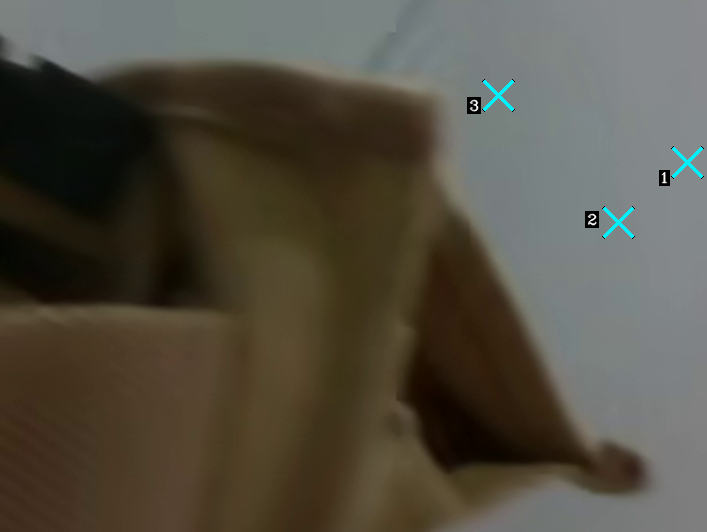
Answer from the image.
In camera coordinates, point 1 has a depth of 625mm.
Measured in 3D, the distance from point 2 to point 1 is 40mm.
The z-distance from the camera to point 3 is 659mm.
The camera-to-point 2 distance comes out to 623mm.
